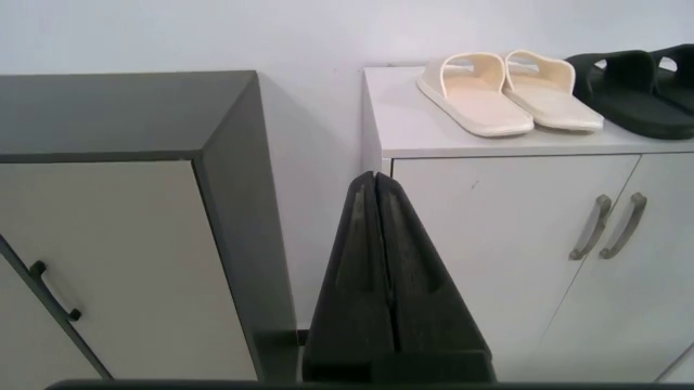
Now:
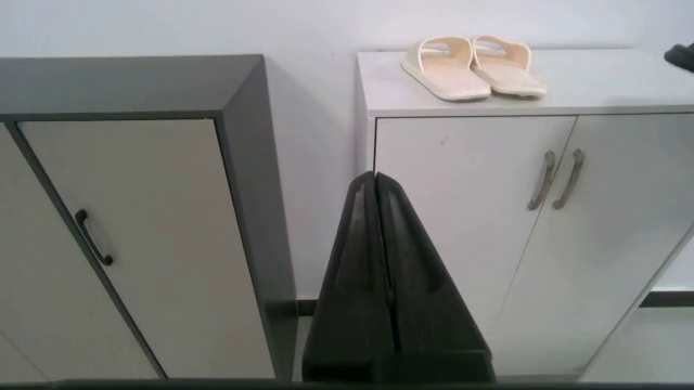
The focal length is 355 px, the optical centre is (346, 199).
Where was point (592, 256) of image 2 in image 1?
[641, 307]
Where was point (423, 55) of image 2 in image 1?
[444, 75]
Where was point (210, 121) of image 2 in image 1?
[188, 163]
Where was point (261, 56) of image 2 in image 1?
[254, 73]
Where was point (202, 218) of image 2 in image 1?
[182, 271]
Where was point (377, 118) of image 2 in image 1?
[394, 159]
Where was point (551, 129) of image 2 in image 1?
[606, 170]
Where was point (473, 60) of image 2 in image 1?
[505, 82]
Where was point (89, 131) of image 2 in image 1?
[38, 176]
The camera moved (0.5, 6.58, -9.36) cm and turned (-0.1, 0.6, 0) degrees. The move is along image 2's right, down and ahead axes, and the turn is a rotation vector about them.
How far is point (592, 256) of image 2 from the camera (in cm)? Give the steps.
Match in image 1: (641, 307)
Lens distortion: small
Corrected for the turn = (641, 307) rotated by (0.1, -0.6, 0) degrees = (635, 305)
Shift in y = 305 - 256 = 49 px
Pixels from centre = 305 - 199 = 106 px
Depth = (focal length * move down - pixels from centre * move ahead) / shift = (355 * 6.58 - 106 * (-9.36)) / 49 = (2335.9 - (-992.16)) / 49 = 3328.06 / 49 = 67.9 cm
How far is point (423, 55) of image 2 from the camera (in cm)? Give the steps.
Match in image 1: (444, 75)
Lens distortion: small
Corrected for the turn = (444, 75) rotated by (0.1, -0.6, 0) degrees = (440, 75)
Shift in y = 75 - 55 = 20 px
Pixels from centre = 75 - 199 = -124 px
Depth = (focal length * move down - pixels from centre * move ahead) / shift = (355 * 6.58 - (-124) * (-9.36)) / 20 = (2335.9 - 1160.64) / 20 = 1175.26 / 20 = 58.8 cm
